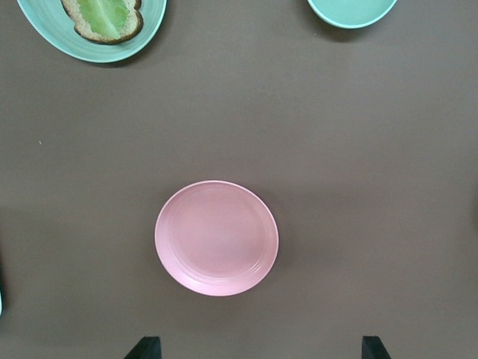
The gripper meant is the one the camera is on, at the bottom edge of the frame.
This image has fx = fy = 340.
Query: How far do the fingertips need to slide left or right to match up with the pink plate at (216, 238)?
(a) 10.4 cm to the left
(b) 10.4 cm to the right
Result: (a) 10.4 cm to the left
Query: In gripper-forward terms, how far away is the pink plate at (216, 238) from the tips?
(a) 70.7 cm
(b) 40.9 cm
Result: (b) 40.9 cm
